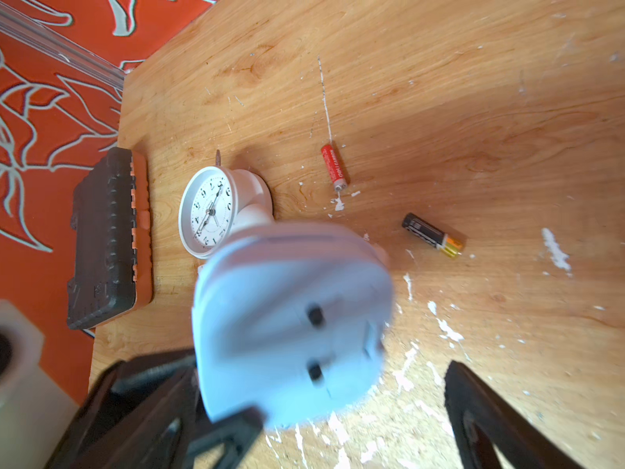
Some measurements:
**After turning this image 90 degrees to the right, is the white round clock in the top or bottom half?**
Top

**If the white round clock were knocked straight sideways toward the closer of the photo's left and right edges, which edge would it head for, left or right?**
Left

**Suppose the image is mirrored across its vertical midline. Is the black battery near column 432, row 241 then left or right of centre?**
Left

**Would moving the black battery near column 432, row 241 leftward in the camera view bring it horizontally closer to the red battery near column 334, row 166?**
Yes

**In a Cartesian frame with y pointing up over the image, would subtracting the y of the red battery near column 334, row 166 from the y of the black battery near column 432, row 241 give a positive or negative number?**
Negative

